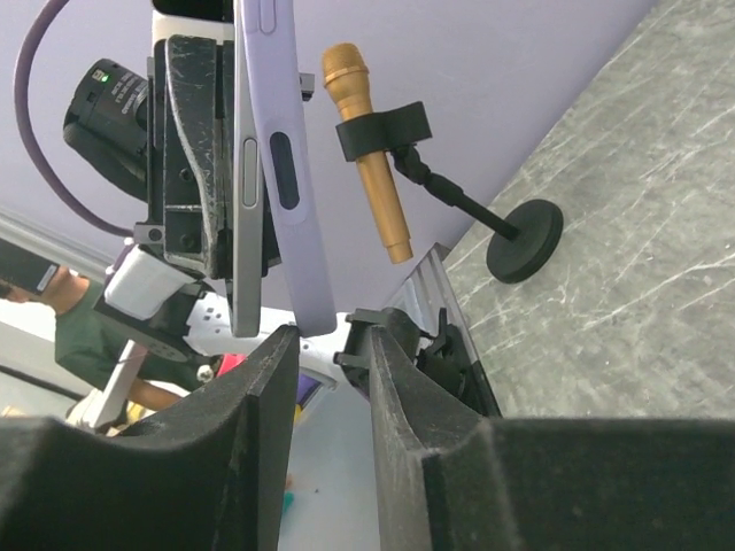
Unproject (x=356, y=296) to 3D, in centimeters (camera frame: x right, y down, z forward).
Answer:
(-1.9, 3.6, 85.3)

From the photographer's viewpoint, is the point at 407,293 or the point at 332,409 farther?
the point at 332,409

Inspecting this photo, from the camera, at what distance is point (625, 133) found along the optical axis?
0.545 metres

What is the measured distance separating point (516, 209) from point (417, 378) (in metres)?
0.567

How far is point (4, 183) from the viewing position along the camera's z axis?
27.81 inches

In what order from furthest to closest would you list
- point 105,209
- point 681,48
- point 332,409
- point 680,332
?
point 332,409 > point 105,209 > point 681,48 > point 680,332

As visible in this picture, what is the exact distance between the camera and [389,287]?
2.778ft

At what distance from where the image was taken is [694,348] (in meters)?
0.367

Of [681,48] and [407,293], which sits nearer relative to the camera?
[681,48]

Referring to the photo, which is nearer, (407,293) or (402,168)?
(402,168)

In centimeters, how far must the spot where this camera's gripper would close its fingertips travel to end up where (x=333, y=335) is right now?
37.7

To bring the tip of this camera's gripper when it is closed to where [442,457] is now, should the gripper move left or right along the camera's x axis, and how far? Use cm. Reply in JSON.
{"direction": "right", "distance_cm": 1.7}

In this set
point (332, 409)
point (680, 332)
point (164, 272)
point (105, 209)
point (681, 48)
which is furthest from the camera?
point (332, 409)

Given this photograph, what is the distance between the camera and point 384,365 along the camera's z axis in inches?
4.26

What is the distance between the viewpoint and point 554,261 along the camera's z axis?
21.59 inches

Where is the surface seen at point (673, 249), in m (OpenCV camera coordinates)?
(0.256, -0.022, 0.423)

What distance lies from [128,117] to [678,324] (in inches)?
16.23

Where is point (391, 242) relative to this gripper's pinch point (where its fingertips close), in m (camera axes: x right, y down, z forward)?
(0.035, -0.053, 0.380)

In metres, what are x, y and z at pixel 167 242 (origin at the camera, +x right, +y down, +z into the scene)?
(-0.091, -0.015, 0.224)

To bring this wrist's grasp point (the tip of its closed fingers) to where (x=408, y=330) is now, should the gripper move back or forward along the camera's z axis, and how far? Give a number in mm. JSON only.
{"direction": "forward", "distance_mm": 368}

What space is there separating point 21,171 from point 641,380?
31.96 inches

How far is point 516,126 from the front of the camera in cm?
71.4

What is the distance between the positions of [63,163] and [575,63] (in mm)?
729

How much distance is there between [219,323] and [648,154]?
0.480 meters

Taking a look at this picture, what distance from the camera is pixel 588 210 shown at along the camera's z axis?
21.19 inches

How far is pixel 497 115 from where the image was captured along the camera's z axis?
705 mm

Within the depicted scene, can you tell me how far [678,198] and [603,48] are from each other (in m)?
0.326
